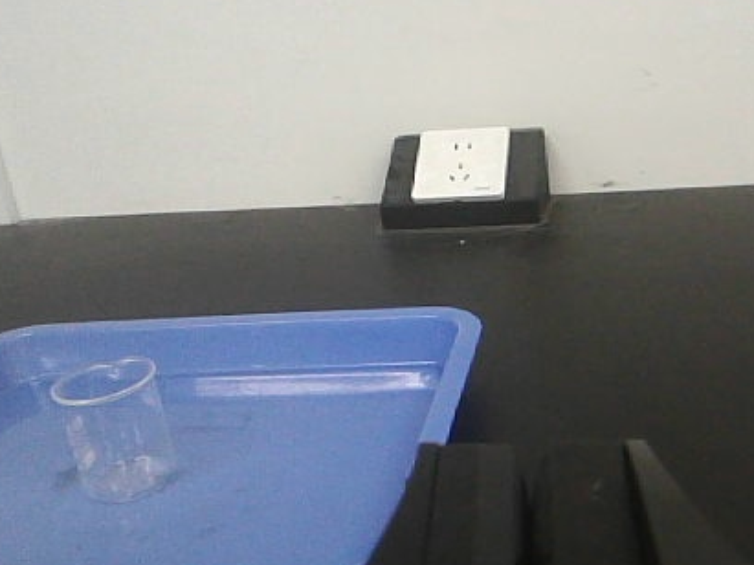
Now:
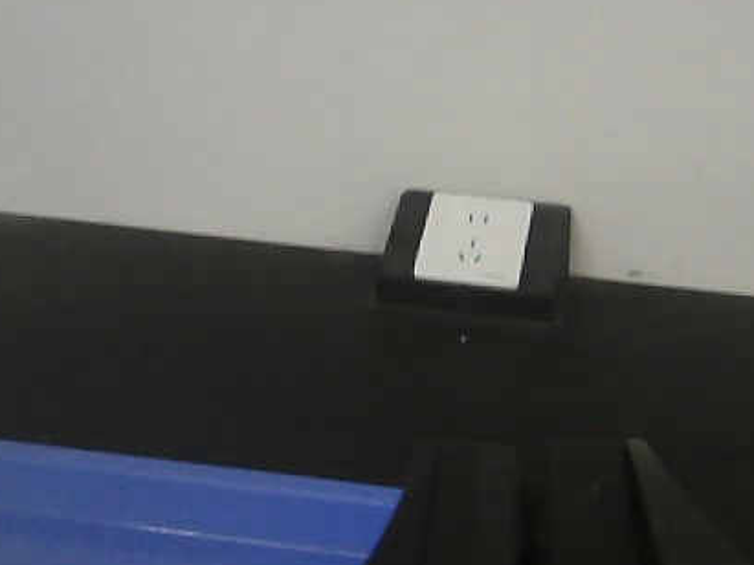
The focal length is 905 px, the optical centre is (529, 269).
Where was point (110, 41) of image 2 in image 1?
[126, 45]
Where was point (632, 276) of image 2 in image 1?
[606, 185]
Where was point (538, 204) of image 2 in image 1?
[514, 129]
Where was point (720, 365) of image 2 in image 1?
[687, 228]
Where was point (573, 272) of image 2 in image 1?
[553, 188]
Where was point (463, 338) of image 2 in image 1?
[461, 241]
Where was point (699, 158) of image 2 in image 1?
[647, 66]
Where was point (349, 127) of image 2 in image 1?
[340, 89]
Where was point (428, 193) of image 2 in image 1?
[416, 135]
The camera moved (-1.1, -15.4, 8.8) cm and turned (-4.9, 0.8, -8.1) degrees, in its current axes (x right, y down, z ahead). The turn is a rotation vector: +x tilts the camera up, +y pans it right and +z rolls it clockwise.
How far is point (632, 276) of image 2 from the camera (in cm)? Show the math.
Same point in image 1: (606, 185)
Lens distortion: small
With the camera's turn undone = (606, 185) rotated by (4.9, -0.8, 8.1) degrees = (611, 118)
Shift in y = 118 - 276 = -158 px
Pixels from centre = 118 - 269 = -151 px
Depth = (focal length × move down - pixels from centre × move ahead) / shift = (905 × (-15.4) - (-151) × 8.8) / (-158) = (-13937 - (-1328.8)) / (-158) = -12608.2 / (-158) = 79.8 cm
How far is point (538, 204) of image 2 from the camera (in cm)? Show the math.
Same point in image 1: (514, 129)
Lens distortion: small
With the camera's turn undone = (514, 129) rotated by (4.9, -0.8, 8.1) degrees = (527, 47)
Shift in y = 47 - 204 = -157 px
Pixels from centre = 47 - 269 = -222 px
Depth = (focal length × move down - pixels from centre × move ahead) / shift = (905 × (-15.4) - (-222) × 8.8) / (-157) = (-13937 - (-1953.6)) / (-157) = -11983.4 / (-157) = 76.3 cm
